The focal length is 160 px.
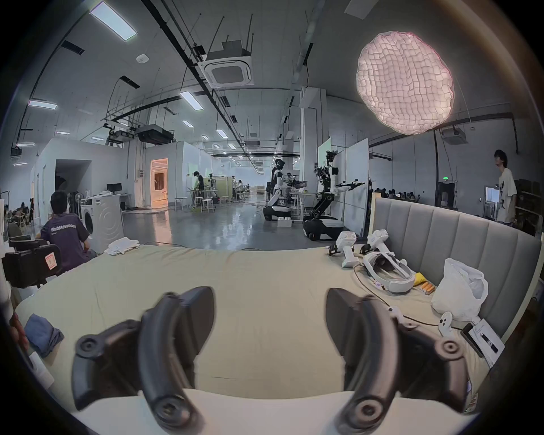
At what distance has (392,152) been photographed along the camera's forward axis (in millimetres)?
6197

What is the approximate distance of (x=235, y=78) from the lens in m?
2.469

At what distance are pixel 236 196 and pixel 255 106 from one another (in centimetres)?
406.2

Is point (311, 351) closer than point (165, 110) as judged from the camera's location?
Yes

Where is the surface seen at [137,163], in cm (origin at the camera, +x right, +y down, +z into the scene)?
(-582.5, -234.8, 509.9)

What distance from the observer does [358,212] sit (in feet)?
8.731

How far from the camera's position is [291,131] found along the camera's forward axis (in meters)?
6.387

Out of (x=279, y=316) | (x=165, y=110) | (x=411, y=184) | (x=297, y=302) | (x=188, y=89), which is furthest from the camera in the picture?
(x=411, y=184)

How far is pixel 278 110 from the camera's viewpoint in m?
6.151

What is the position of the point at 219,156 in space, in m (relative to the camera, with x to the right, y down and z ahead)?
(-2.326, -2.706, 6.570)

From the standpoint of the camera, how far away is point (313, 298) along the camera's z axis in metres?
0.538

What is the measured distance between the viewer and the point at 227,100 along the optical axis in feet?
17.753

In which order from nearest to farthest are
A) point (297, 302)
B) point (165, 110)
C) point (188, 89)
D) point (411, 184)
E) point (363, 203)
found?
1. point (297, 302)
2. point (363, 203)
3. point (188, 89)
4. point (165, 110)
5. point (411, 184)

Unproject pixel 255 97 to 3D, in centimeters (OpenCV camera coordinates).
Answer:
(-68.6, -491.7, 535.8)

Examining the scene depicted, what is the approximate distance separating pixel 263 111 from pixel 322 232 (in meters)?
6.294

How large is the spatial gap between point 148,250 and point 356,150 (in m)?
3.341

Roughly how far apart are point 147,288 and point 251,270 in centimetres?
48.9

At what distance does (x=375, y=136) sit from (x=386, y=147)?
0.965 m

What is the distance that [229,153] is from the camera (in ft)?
21.489

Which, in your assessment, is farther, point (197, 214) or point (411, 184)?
point (411, 184)

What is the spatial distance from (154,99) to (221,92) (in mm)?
2614

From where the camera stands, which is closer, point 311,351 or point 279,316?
point 311,351

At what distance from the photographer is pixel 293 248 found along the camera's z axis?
2328 millimetres
